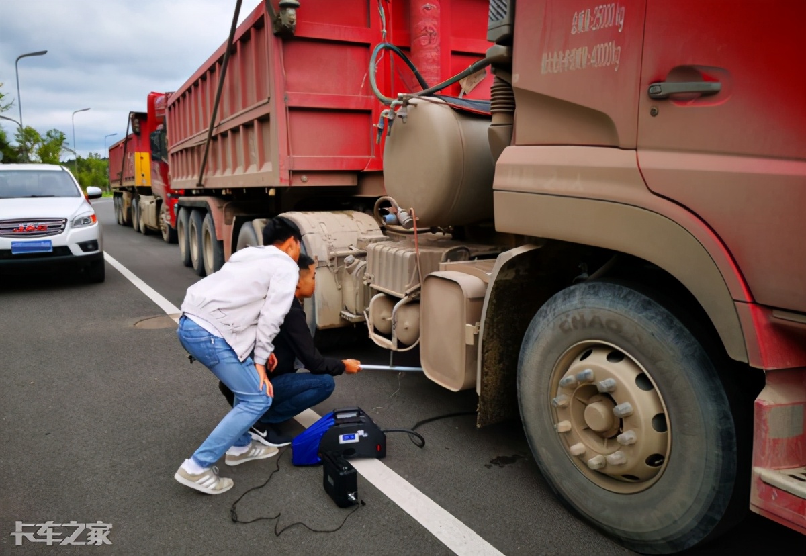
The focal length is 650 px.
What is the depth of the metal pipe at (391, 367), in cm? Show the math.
Edges: (360, 366), (422, 369)
Real span ≈ 39.3 cm
Apparent span = sqrt((422 - 360)^2 + (369 - 366)^2) = 62 px
Depth = focal length * real span / apparent span = 650 * 39.3 / 62 = 412.0 cm
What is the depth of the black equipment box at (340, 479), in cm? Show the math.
Edges: (339, 453), (341, 507)
Real span ≈ 25.2 cm
Apparent span = sqrt((341 - 339)^2 + (507 - 453)^2) = 54 px
Depth = focal length * real span / apparent span = 650 * 25.2 / 54 = 303.3 cm
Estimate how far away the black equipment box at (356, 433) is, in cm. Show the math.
Edges: (320, 440), (386, 439)
Real span ≈ 34.9 cm
Apparent span = sqrt((386 - 320)^2 + (440 - 439)^2) = 66 px
Depth = focal length * real span / apparent span = 650 * 34.9 / 66 = 343.7 cm
